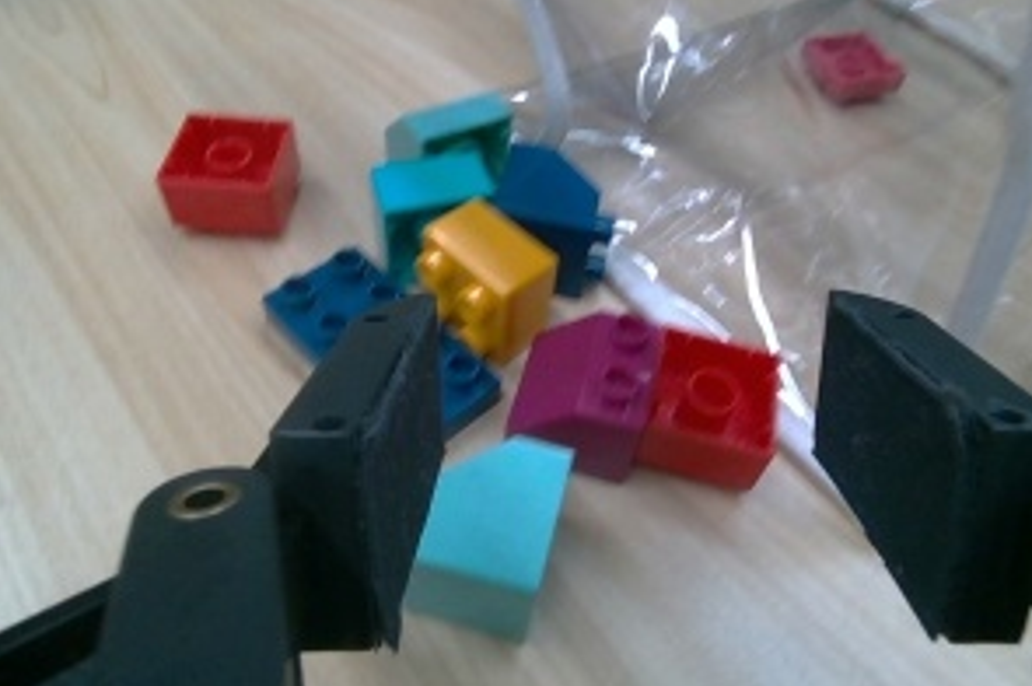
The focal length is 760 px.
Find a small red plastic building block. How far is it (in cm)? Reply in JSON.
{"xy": [229, 173], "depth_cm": 22.0}
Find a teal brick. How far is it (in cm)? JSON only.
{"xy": [502, 495], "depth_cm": 15.4}
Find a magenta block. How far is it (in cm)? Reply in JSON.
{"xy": [582, 404], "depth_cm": 17.4}
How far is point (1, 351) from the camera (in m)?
0.20
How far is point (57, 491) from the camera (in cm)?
17.5
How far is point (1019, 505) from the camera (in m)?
0.07
